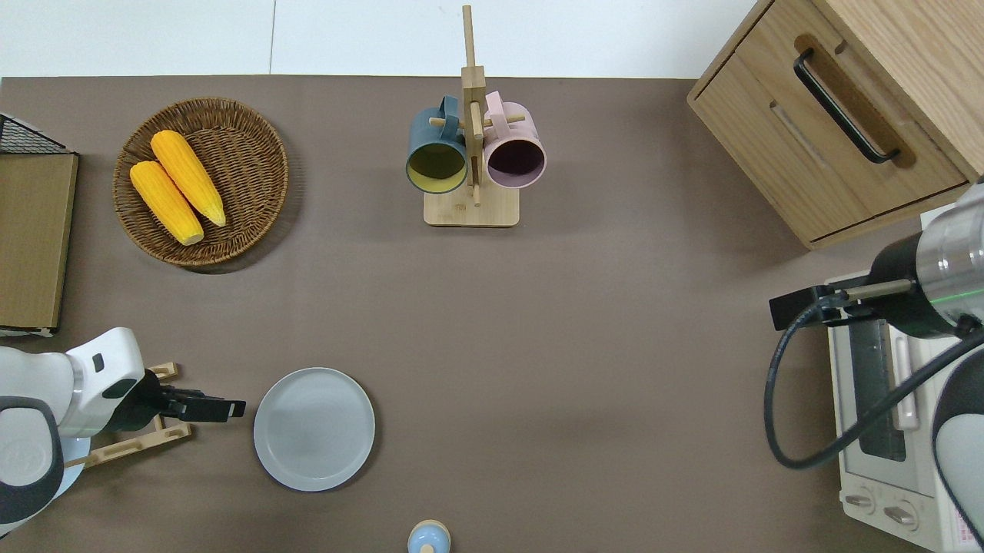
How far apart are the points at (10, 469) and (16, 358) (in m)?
0.11
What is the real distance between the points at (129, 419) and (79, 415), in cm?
6.2
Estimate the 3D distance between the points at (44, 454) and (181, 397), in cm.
18.0
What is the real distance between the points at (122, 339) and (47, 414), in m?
0.10
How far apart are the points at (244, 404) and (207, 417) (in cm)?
7.6
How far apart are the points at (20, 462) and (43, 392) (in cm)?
8.1
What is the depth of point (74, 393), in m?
0.54
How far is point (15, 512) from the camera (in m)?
0.45
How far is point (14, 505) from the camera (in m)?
0.44
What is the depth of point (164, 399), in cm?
63.1
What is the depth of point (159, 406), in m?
0.63
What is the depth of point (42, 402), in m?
0.51
